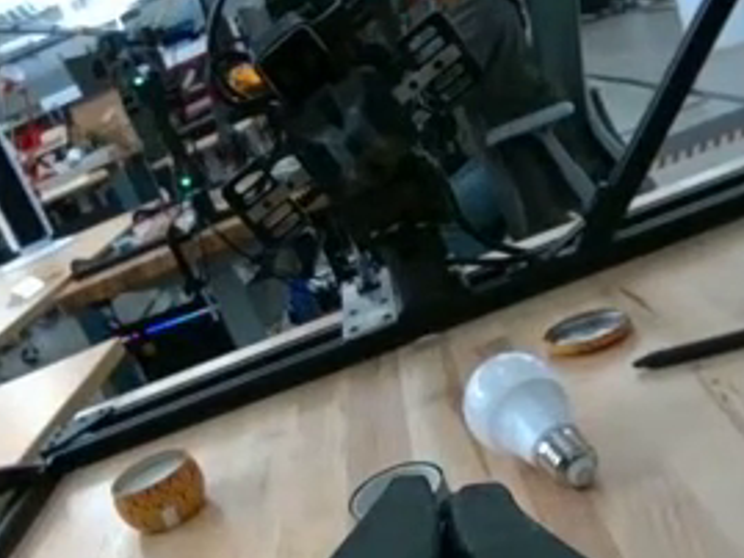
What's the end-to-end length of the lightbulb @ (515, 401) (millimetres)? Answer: 68 mm, roughly.
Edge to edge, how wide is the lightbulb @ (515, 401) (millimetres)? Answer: Approximately 46 mm.
